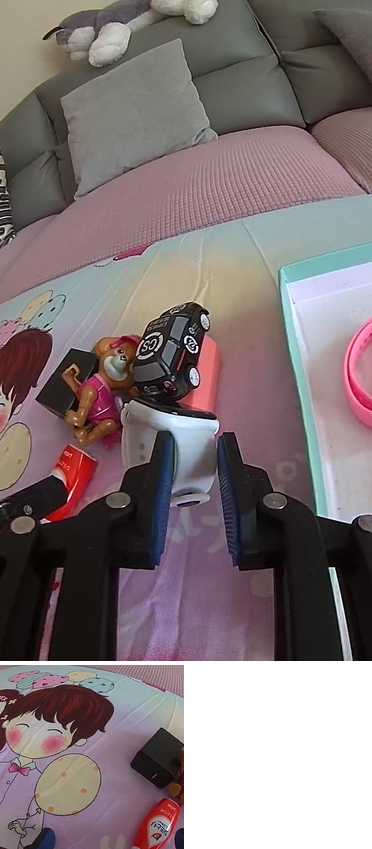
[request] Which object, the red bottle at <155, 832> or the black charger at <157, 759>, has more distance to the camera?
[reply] the black charger
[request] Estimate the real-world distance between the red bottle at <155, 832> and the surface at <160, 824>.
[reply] about 0.008 m
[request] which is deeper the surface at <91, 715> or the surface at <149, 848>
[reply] the surface at <91, 715>
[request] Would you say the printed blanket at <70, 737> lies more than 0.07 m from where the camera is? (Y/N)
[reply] Y
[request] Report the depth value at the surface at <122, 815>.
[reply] about 0.121 m
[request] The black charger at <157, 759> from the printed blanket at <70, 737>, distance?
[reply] about 0.093 m
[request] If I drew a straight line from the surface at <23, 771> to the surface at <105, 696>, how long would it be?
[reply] about 0.153 m
